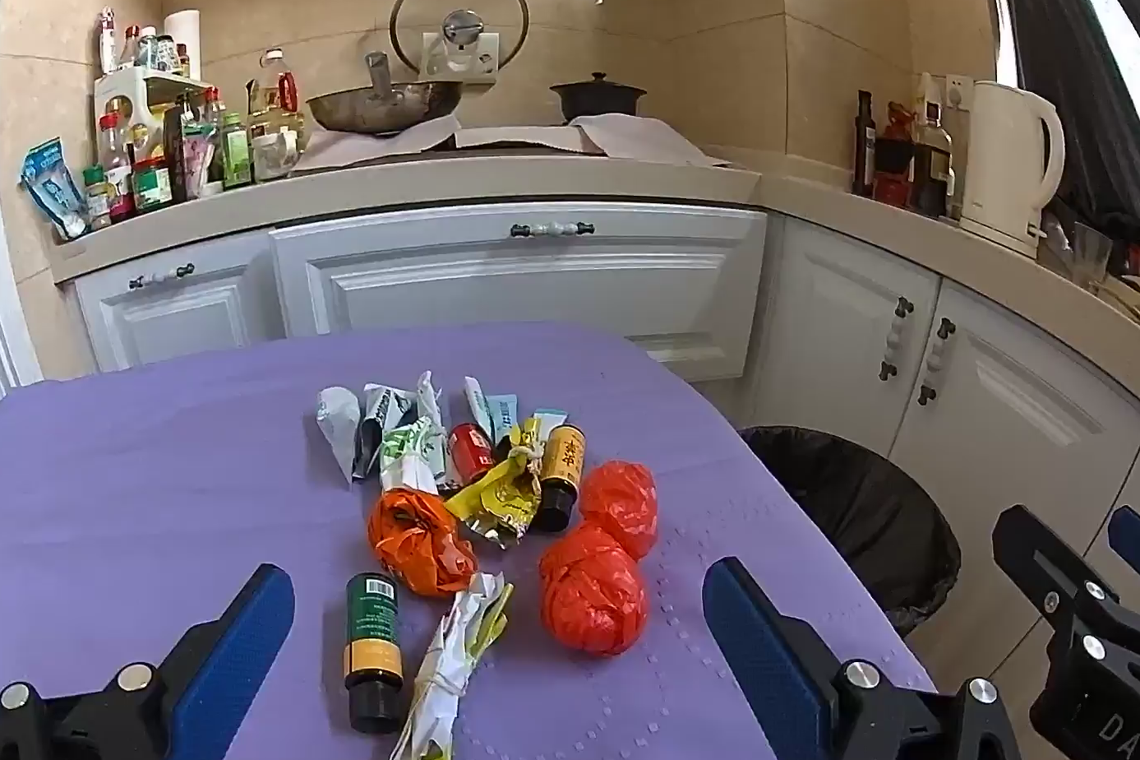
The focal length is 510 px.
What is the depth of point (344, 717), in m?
0.171
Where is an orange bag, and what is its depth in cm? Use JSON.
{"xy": [413, 538], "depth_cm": 22.0}
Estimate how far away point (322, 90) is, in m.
0.976
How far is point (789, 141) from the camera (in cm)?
74.7
